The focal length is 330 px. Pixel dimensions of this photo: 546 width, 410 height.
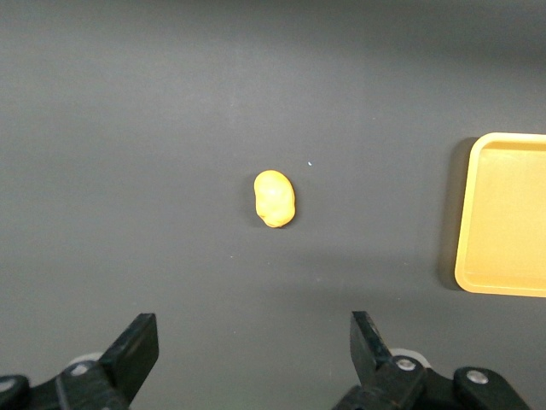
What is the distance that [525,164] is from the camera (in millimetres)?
540

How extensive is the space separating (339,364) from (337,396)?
0.07 meters

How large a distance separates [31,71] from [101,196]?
0.796ft

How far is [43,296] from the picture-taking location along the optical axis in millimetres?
629

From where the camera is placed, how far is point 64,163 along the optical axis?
589 mm

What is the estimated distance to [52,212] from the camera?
604 millimetres

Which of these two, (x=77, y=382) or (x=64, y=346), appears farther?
(x=64, y=346)

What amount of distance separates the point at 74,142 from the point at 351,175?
19.29 inches

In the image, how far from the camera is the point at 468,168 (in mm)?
523

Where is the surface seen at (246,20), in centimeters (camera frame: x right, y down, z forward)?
(-4.8, -30.8, 53.8)

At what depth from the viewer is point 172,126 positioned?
56.9 cm

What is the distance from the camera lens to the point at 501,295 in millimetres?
576

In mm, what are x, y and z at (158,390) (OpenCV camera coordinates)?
(-230, 357, 644)

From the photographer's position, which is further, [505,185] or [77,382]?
[505,185]

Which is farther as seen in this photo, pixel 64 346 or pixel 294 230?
pixel 64 346

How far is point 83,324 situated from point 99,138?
35.5cm

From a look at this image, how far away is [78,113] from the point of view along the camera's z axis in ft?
1.89
